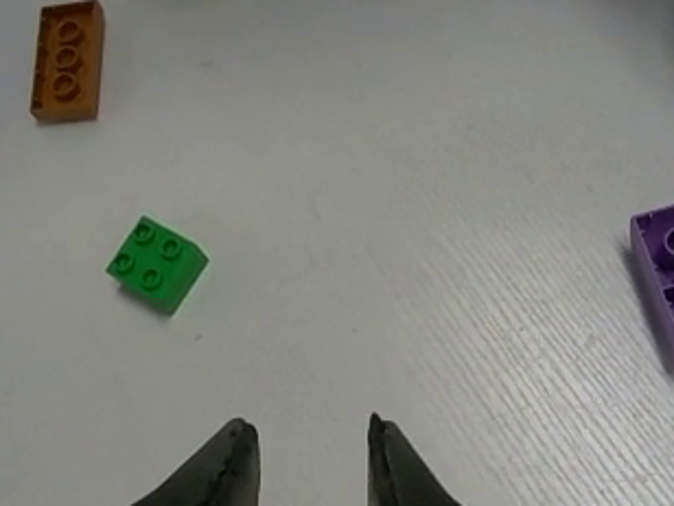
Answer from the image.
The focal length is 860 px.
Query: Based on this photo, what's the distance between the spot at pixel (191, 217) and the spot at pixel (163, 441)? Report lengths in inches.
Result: 4.3
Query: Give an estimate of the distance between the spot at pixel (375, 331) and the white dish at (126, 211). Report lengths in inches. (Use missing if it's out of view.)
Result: missing
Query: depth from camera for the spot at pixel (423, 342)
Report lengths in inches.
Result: 14.6
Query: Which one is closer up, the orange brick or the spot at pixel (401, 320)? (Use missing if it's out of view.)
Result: spot at pixel (401, 320)
